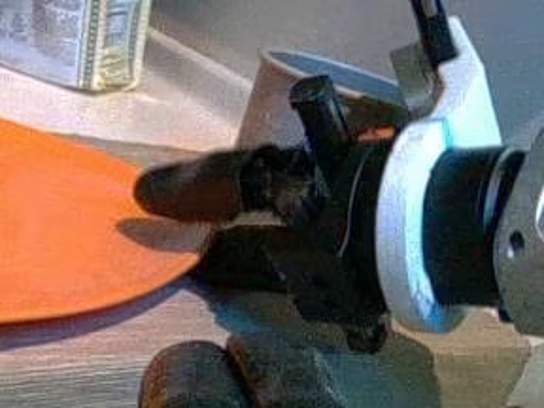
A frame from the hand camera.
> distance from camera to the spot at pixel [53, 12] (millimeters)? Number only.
520
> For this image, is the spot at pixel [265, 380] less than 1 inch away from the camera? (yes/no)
no
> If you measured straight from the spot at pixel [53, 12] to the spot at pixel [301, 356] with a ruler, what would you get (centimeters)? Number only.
48.0
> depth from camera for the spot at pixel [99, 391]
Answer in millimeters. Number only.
224
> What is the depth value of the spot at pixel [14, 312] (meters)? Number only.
0.206
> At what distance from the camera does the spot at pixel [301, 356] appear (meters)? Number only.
0.087
